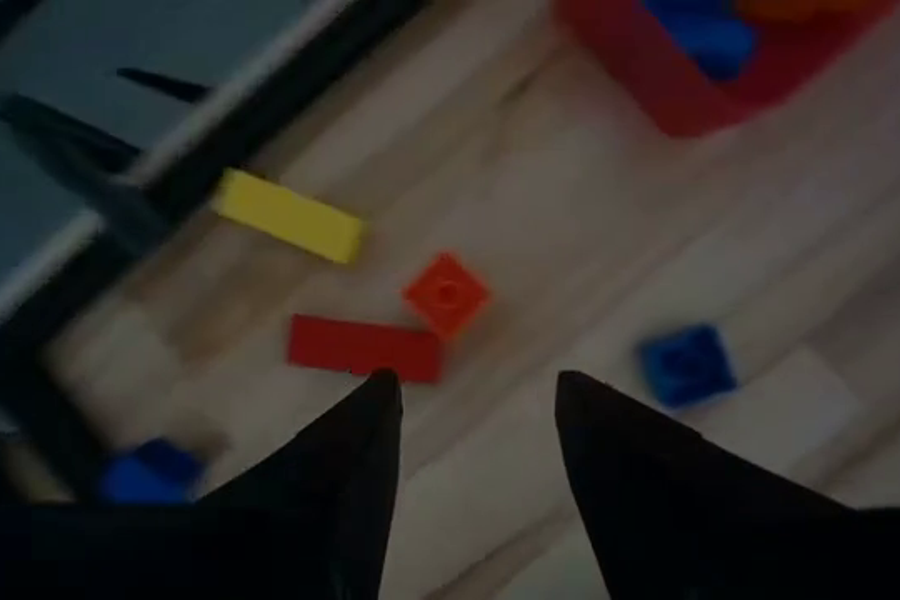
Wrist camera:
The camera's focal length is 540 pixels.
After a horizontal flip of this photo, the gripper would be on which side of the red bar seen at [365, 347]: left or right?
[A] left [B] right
[A] left
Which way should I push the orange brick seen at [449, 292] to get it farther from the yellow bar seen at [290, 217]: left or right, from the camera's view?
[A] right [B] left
[A] right
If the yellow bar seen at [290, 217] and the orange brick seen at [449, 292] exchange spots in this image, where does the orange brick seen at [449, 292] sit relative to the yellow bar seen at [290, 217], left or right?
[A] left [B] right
[A] left
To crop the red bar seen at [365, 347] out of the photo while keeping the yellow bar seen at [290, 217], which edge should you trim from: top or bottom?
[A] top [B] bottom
[B] bottom
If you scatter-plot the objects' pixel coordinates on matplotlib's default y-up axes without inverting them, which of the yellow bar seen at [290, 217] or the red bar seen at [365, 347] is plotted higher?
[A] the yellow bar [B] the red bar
[B] the red bar
